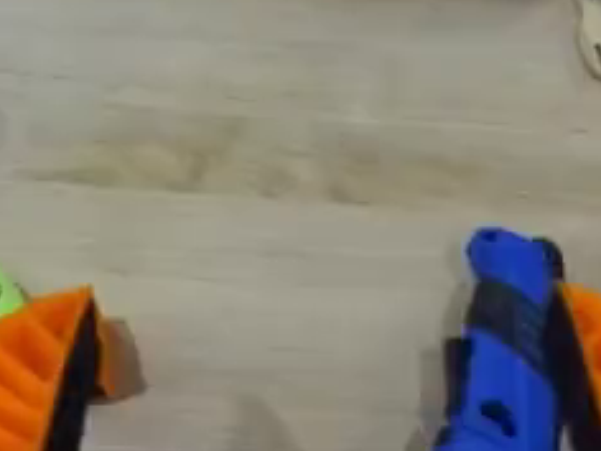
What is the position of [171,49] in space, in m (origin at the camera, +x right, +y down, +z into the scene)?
(-0.068, -0.093, 0.499)

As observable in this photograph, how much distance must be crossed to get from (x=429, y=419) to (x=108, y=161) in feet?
0.664

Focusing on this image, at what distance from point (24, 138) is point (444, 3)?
0.233 metres

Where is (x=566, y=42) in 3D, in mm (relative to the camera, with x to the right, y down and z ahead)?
(141, -97, 497)

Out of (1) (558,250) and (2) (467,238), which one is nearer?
(1) (558,250)

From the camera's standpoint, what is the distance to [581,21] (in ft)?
1.629

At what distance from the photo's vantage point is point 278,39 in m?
0.500

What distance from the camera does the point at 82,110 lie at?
1.586ft

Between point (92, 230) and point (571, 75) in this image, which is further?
point (571, 75)

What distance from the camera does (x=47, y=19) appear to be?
509 mm

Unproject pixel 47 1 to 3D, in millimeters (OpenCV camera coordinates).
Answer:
(-138, -122, 514)

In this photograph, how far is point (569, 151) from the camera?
468mm

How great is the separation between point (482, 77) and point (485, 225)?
3.36 inches

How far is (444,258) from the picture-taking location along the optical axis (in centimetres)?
44.5

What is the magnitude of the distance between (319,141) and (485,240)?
10.5cm

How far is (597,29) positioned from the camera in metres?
0.493

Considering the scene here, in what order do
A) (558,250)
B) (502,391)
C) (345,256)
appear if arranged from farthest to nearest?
(345,256) → (558,250) → (502,391)

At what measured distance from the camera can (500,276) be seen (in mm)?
405

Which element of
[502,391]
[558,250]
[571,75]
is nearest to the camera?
[502,391]

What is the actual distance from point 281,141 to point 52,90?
0.124 m

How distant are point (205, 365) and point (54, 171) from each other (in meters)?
0.128

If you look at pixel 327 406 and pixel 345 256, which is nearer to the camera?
pixel 327 406

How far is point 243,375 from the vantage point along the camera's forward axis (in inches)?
16.60
